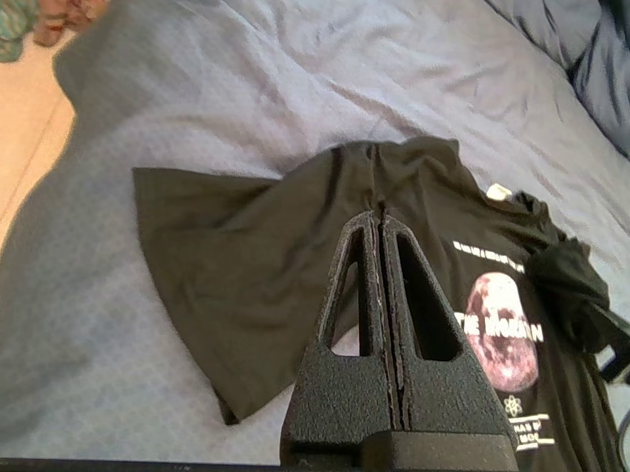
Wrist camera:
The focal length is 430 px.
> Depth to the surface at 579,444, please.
48.9 centimeters
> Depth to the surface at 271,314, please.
32.1 centimeters
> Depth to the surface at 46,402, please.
25.2 centimeters
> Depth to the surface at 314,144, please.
40.1 centimeters
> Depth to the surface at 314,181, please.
37.5 centimeters
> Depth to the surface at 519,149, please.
65.9 centimeters
